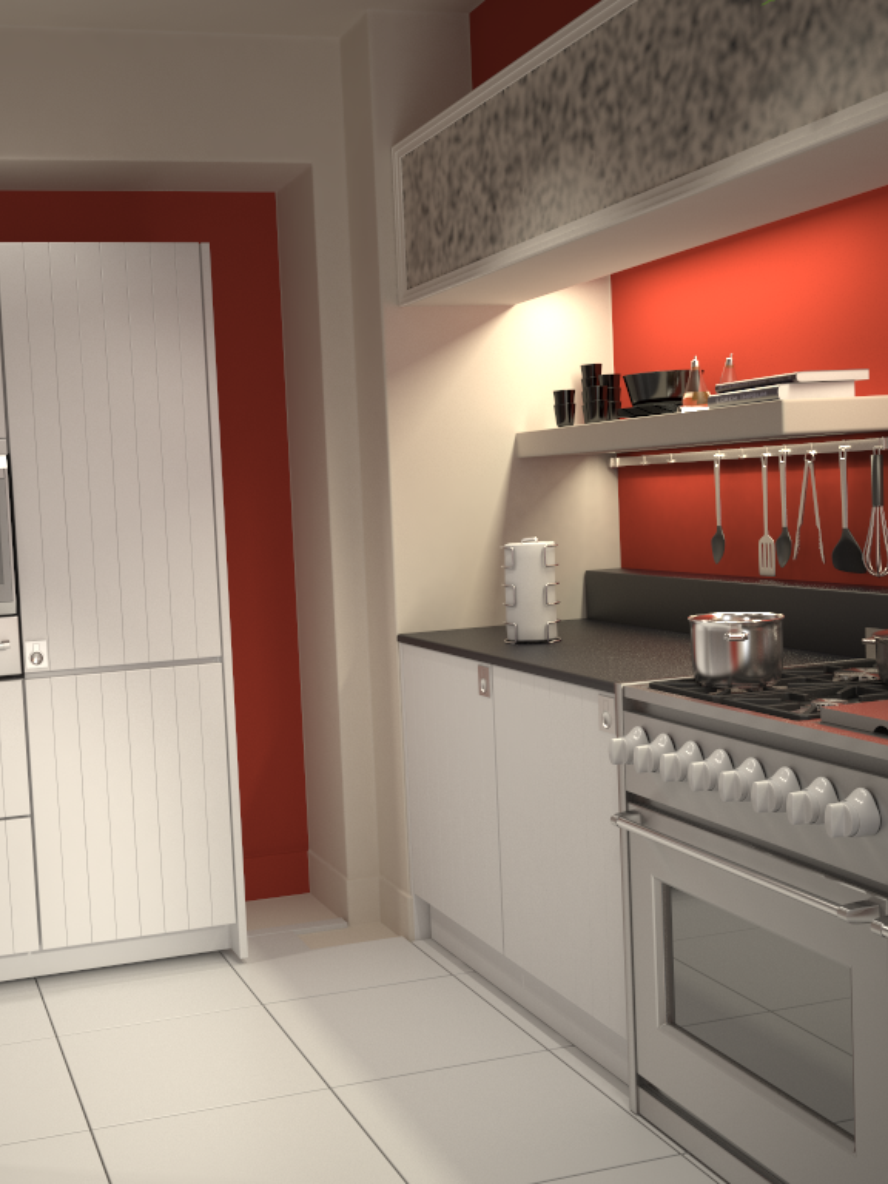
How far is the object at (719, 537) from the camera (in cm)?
392.9
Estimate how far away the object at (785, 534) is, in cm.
374.6
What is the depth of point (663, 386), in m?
4.009
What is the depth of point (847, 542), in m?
3.502
